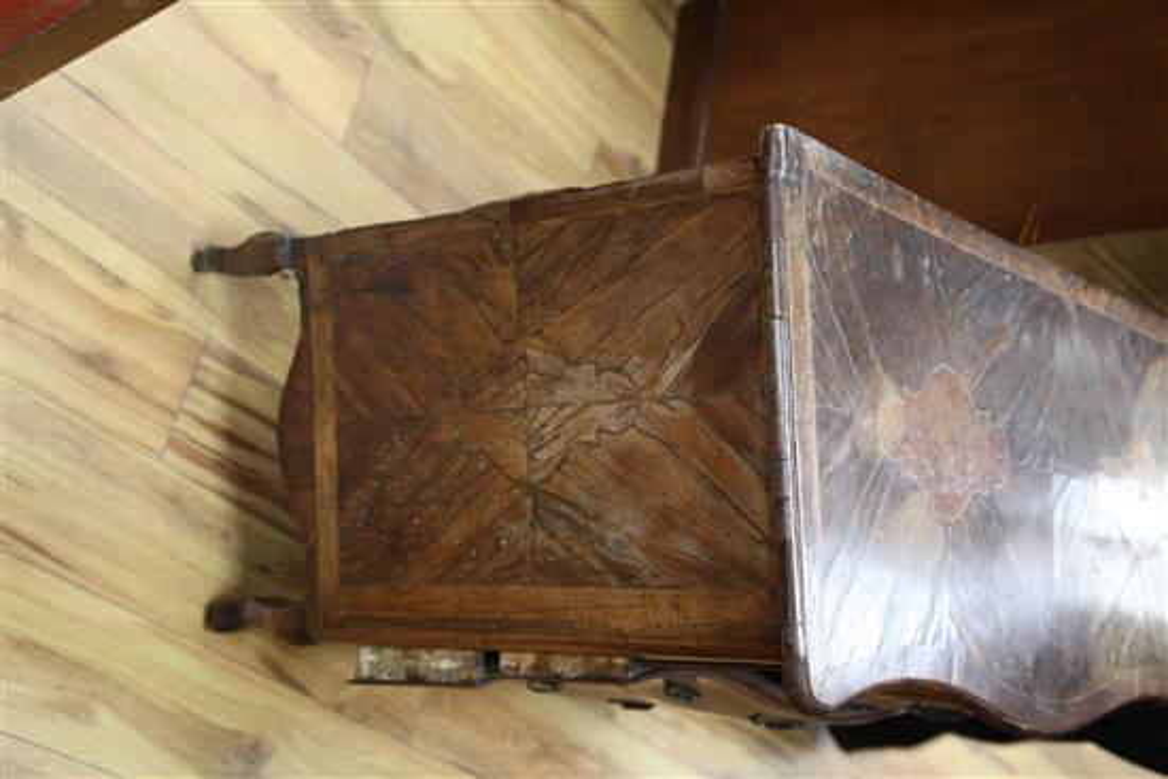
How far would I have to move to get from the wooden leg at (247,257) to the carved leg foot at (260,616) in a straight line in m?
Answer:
0.46 metres
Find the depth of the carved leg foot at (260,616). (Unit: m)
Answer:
2.41 metres
